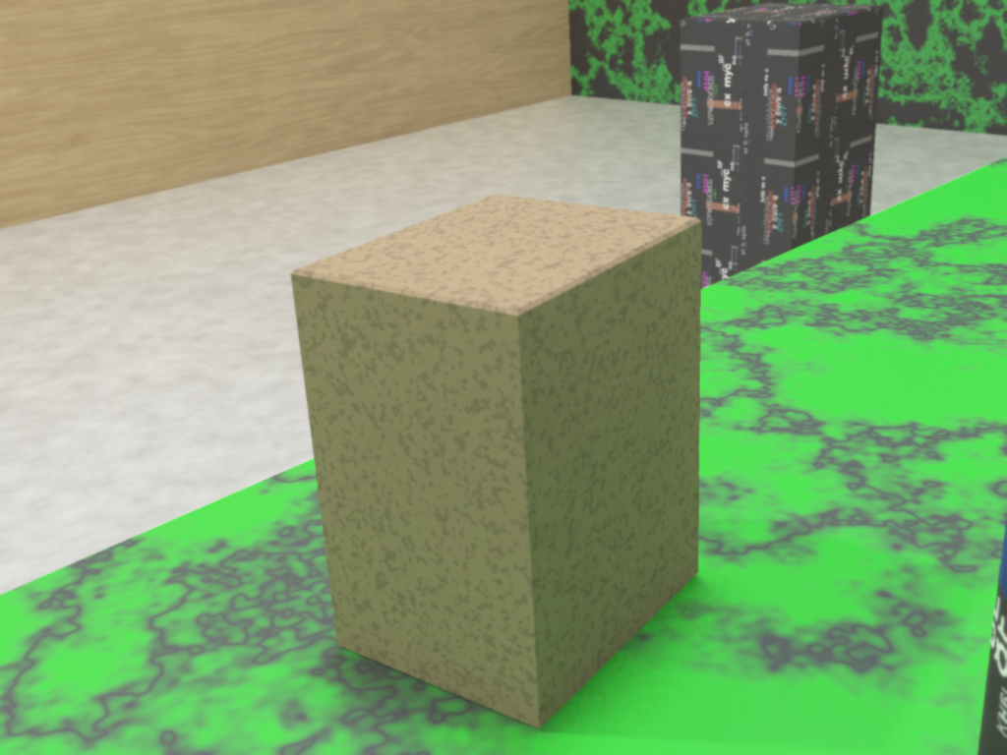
[INFO] spatial distance the box near (506, 440) to pixel (665, 360) (mm): 52
[INFO] farther one between pixel (1, 542) and pixel (662, 249): pixel (1, 542)
[INFO] depth to pixel (419, 422) (mm): 228
[INFO] farther target (the box near (506, 440), pixel (970, 459)): pixel (970, 459)
[INFO] pixel (396, 437) camera depth (mm): 233
